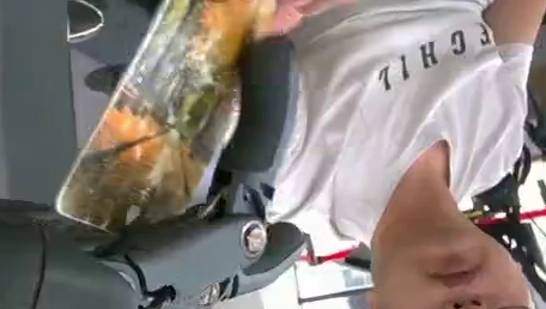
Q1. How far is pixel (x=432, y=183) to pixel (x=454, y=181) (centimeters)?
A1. roughly 6.5 cm

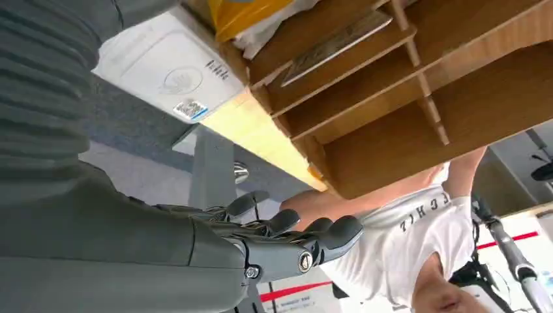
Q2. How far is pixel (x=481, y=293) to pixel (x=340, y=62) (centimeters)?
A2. roughly 176.7 cm

